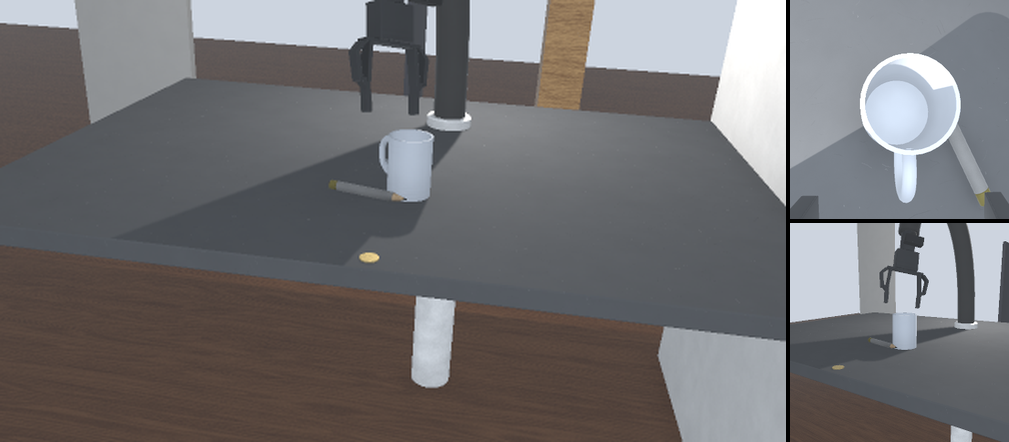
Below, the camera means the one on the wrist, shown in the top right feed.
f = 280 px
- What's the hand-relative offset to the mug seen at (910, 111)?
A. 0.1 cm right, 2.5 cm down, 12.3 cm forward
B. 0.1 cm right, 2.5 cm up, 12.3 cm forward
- B
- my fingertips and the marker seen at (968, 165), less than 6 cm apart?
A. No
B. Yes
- A
